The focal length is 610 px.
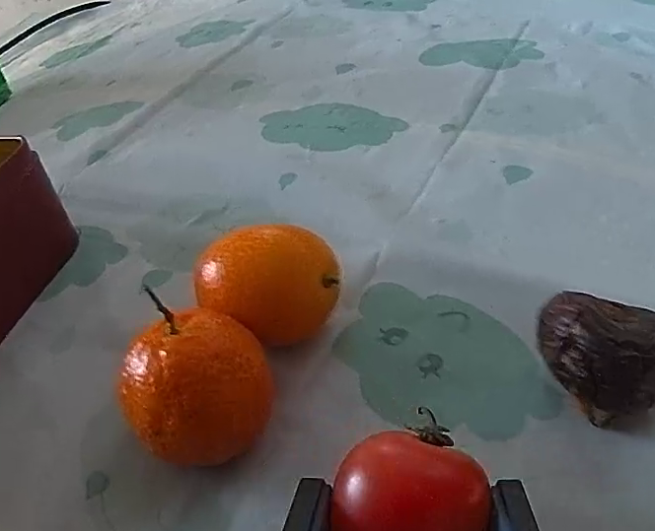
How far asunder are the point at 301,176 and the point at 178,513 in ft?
0.47

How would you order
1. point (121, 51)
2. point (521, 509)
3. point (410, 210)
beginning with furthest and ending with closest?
point (121, 51) → point (410, 210) → point (521, 509)

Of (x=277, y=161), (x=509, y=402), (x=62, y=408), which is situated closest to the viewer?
(x=509, y=402)

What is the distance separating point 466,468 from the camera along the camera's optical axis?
10.5 cm

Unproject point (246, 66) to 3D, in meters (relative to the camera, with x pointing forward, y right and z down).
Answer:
(0.348, -0.050, -0.119)

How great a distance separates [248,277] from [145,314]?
0.06 metres

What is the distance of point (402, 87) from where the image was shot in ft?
0.95

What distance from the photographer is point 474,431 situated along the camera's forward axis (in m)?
0.14

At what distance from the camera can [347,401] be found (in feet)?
0.52

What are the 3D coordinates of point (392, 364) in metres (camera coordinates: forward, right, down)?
(0.163, 0.018, 0.027)

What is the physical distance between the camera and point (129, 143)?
299 mm

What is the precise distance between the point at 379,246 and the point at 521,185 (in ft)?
0.20

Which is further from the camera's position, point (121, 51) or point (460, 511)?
point (121, 51)

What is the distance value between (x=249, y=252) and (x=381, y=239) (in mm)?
56

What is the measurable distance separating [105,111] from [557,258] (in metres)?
0.28

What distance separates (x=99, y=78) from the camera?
40.0 cm

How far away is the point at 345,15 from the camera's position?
15.31 inches

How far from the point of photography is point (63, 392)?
0.18 meters

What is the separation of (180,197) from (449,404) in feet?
0.49

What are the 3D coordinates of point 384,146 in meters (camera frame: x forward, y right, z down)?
(0.249, 0.023, -0.050)

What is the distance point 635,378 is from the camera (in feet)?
0.40

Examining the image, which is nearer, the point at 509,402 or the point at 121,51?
the point at 509,402

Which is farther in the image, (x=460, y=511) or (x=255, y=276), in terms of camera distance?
(x=255, y=276)
